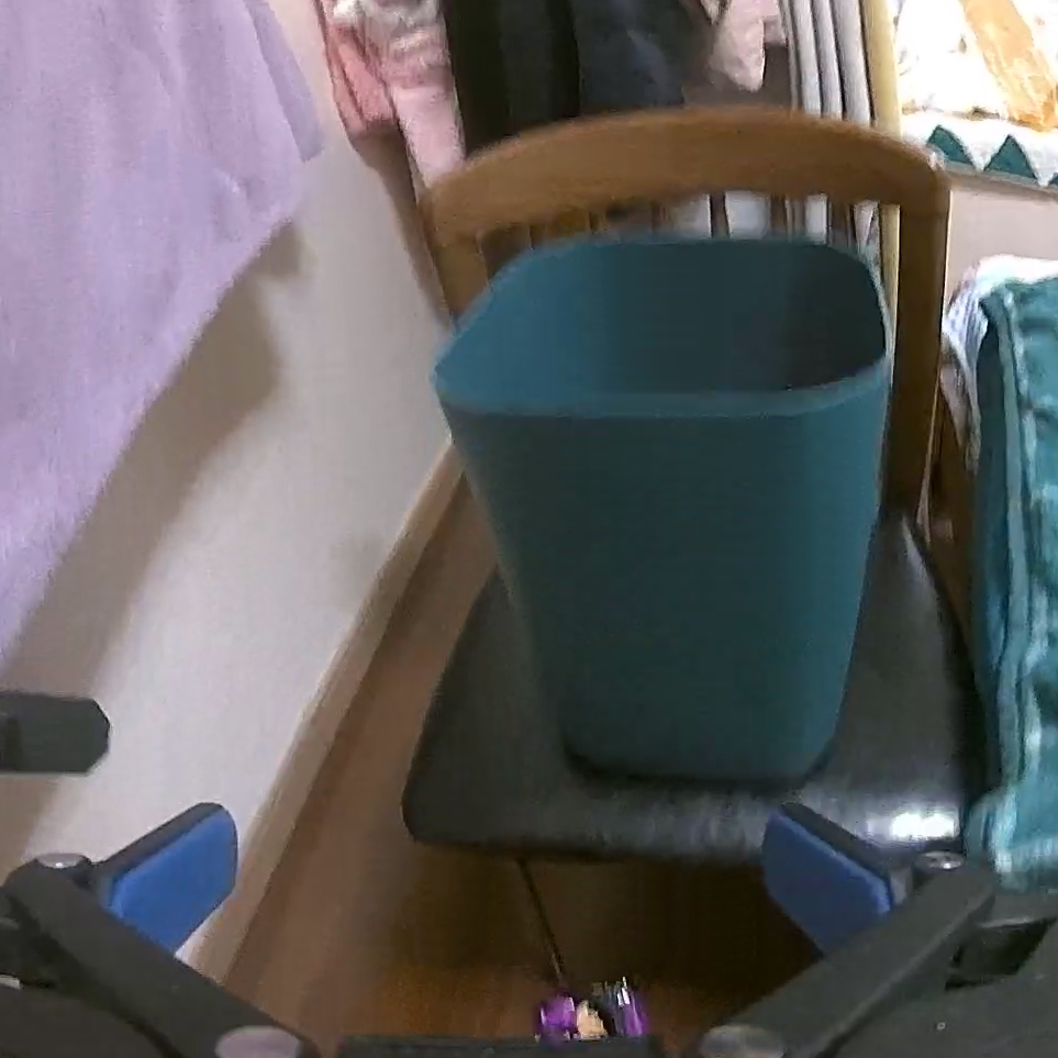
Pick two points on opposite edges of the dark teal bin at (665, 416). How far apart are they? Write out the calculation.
Real size ≈ 18.6 cm
Edge pixels: (486, 509), (877, 509)
Apparent size = 877 − 486 = 391 px
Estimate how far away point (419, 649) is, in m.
1.262
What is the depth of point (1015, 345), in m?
0.577
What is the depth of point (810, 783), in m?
0.495
